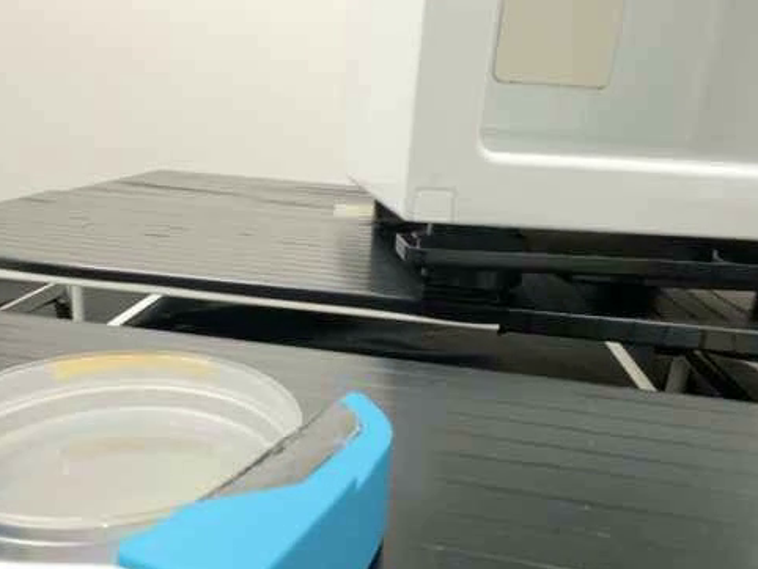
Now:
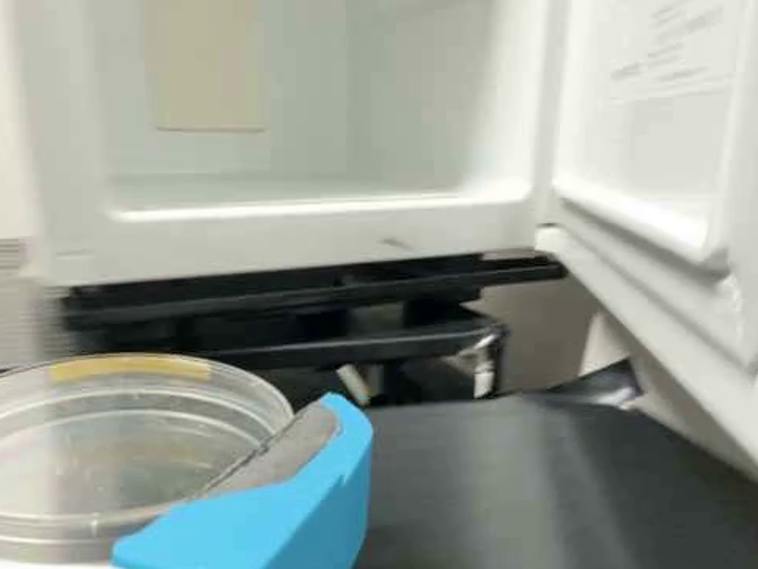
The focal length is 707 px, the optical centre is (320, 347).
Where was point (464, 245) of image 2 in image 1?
out of view
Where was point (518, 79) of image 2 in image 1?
out of view
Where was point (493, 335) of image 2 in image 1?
out of view
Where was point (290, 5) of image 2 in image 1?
out of view
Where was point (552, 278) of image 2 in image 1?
out of view
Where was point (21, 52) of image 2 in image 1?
out of view
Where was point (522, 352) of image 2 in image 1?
out of view
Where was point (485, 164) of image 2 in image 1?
out of view
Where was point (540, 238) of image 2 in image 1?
out of view
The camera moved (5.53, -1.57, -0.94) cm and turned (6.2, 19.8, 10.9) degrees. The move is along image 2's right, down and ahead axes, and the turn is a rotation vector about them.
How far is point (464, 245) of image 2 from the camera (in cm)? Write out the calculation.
Match in image 1: out of view, so can't triangulate
Estimated depth ≈ 43.6 cm
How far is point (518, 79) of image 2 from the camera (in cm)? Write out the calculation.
Match in image 1: out of view, so can't triangulate
Estimated depth ≈ 44.7 cm
